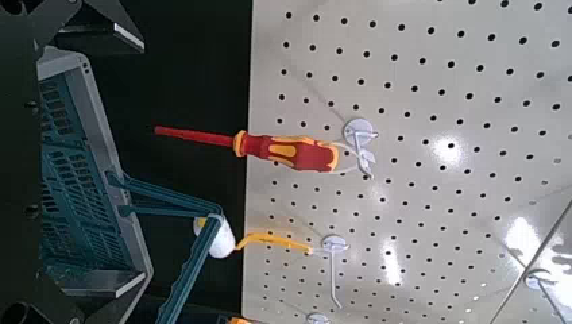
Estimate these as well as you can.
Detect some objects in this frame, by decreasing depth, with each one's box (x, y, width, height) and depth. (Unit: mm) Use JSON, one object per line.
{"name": "white pegboard hook", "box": [322, 235, 27, 74], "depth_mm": 422}
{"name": "yellow handled tool", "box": [235, 234, 78, 20], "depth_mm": 418}
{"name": "white pegboard hook", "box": [523, 269, 45, 55], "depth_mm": 398}
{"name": "white pegboard hook", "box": [343, 119, 36, 59], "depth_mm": 344}
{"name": "teal plastic basket", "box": [40, 73, 94, 197], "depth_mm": 331}
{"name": "red and yellow screwdriver", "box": [155, 126, 184, 47], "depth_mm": 278}

